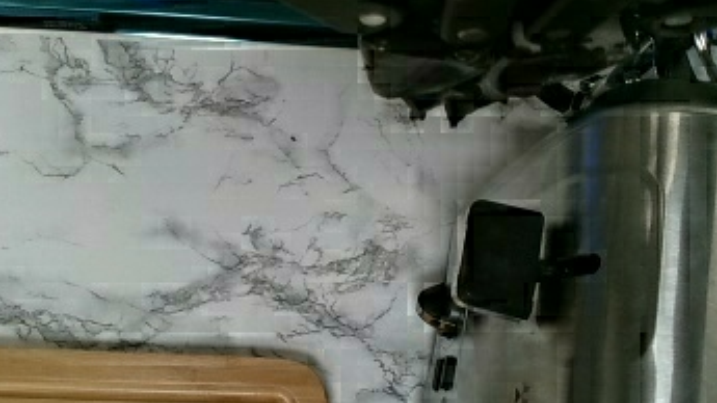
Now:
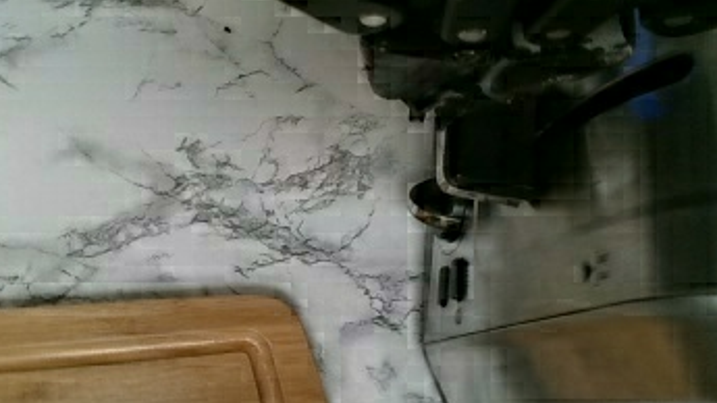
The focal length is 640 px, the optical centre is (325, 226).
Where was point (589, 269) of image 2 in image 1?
[518, 394]
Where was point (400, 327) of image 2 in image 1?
[406, 398]
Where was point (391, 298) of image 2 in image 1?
[401, 372]
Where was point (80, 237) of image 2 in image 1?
[161, 298]
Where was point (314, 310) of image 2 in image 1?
[337, 375]
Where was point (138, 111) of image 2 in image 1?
[216, 199]
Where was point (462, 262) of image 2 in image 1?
[452, 359]
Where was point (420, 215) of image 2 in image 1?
[424, 317]
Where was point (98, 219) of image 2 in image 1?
[177, 284]
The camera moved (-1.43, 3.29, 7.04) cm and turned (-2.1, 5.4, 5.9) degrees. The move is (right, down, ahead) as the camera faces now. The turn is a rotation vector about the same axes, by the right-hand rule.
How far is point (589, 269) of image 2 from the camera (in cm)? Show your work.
Same point in image 1: (518, 394)
Lens distortion: small
With the camera's turn undone = (518, 394) rotated by (2.1, -5.4, -5.9) degrees = (467, 348)
Shift in x = 467 - 589 = -122 px
Pixels from centre = 467 - 325 = 142 px
Depth = (focal length * move right - pixels from centre * move ahead) / shift = (640 * (-1.43) - 142 * 7.04) / (-122) = (-915.2 - 999.68) / (-122) = -1914.88 / (-122) = 15.7 cm
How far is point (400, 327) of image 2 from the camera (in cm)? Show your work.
Same point in image 1: (406, 398)
Lens distortion: small
With the camera's turn undone = (406, 398) rotated by (2.1, -5.4, -5.9) degrees = (361, 366)
Shift in x = 361 - 400 = -39 px
Pixels from centre = 361 - 325 = 36 px
Depth = (focal length * move right - pixels from centre * move ahead) / shift = (640 * (-1.43) - 36 * 7.04) / (-39) = (-915.2 - 253.44) / (-39) = -1168.64 / (-39) = 30.0 cm
